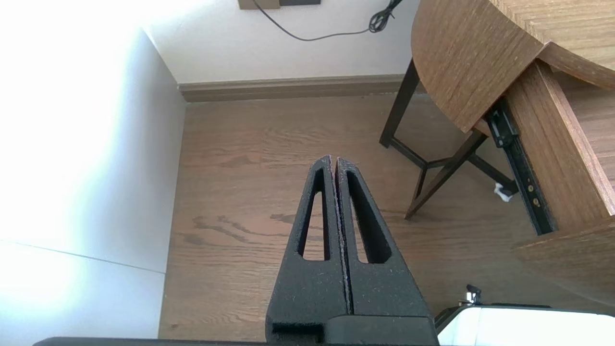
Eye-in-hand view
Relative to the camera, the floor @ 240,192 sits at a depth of 866 mm.
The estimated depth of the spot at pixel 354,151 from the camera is 902 mm.
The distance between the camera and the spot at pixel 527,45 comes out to 283 mm.
